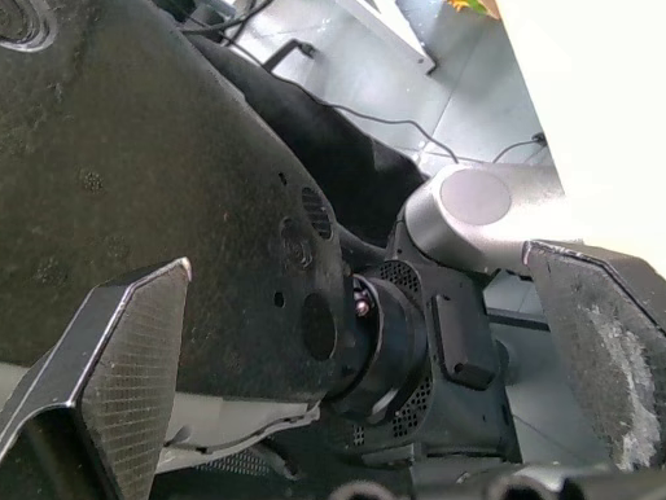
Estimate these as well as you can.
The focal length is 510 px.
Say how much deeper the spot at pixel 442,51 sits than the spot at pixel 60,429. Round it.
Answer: 1.22 m.
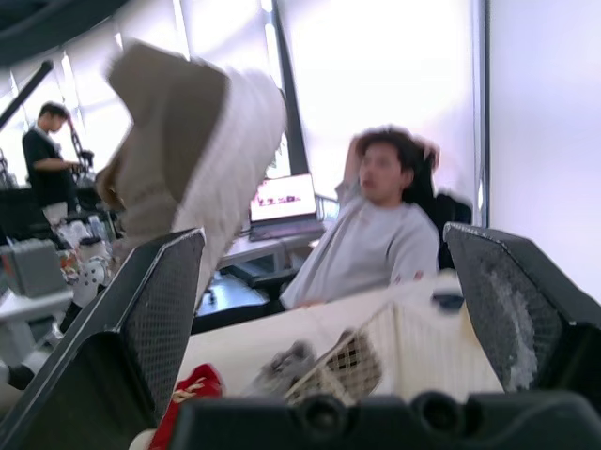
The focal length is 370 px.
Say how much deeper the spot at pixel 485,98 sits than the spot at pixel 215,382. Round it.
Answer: 0.47 m.
